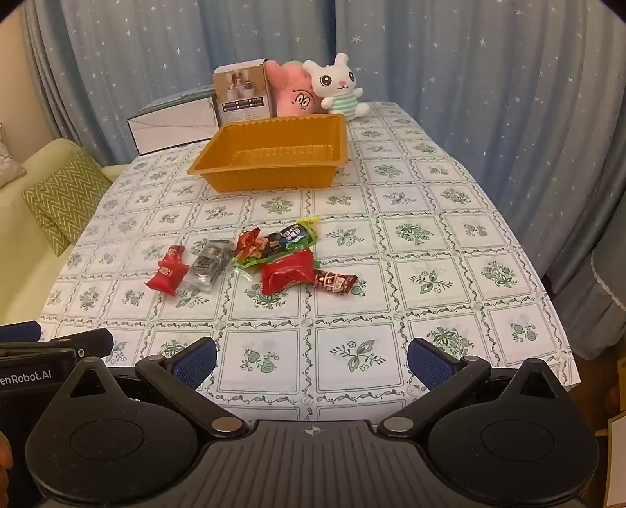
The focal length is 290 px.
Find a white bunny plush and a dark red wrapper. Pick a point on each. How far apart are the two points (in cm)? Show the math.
White bunny plush: at (333, 83), depth ≈ 59.8 cm
Dark red wrapper: at (294, 269), depth ≈ 32.7 cm
Offset across the image ≈ 45.2 cm
Depth offset = 59.8 - 32.7 = 27.1 cm
Straight-line distance = √(offset across the image² + depth offset²) = √(45.2² + 27.1²) = 52.7 cm
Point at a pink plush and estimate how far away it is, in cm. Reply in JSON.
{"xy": [294, 97], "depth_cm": 64.4}
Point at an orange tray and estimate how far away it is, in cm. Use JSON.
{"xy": [285, 152], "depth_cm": 57.5}
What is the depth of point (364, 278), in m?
0.347
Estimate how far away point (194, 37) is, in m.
0.728
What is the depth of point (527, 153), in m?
0.821
